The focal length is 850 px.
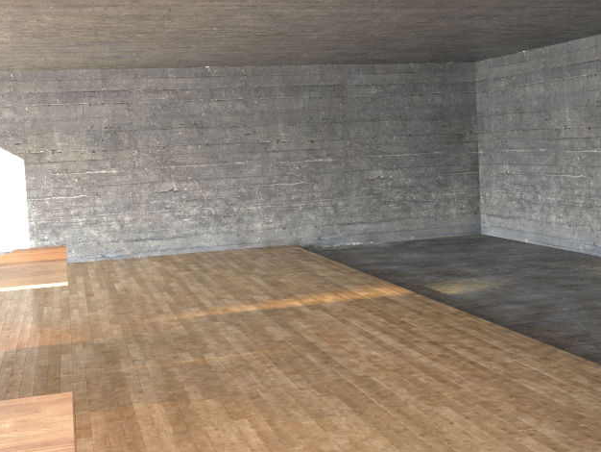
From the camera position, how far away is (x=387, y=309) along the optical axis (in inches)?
281

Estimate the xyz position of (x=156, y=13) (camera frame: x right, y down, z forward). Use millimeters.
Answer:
(-1158, -1710, 6827)

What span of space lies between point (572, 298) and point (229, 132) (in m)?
5.70

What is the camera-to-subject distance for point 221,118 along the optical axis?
11.6m

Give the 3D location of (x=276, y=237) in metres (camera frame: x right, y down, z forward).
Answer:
(-0.34, 0.15, 11.99)

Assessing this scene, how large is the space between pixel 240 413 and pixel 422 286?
432 centimetres

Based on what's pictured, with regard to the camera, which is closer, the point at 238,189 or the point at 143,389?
the point at 143,389

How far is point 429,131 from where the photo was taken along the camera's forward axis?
1249cm

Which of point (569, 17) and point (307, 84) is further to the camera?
point (307, 84)

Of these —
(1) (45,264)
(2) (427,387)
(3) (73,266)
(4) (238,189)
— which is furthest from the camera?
(4) (238,189)

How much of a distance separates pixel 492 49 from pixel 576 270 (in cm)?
331

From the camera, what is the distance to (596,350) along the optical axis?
18.8 feet

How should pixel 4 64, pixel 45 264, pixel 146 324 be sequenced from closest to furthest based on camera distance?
pixel 45 264, pixel 146 324, pixel 4 64

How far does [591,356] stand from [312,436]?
237 centimetres

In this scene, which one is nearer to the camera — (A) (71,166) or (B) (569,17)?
(B) (569,17)

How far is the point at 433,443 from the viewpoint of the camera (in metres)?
3.96

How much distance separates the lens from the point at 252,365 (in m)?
5.54

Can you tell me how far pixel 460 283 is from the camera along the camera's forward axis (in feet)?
28.4

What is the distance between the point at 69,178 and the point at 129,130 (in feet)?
3.26

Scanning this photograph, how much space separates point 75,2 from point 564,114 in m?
6.54

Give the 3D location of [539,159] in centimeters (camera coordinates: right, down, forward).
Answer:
(316, -88, 1109)

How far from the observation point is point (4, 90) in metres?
10.9

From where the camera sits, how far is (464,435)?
4.05 meters
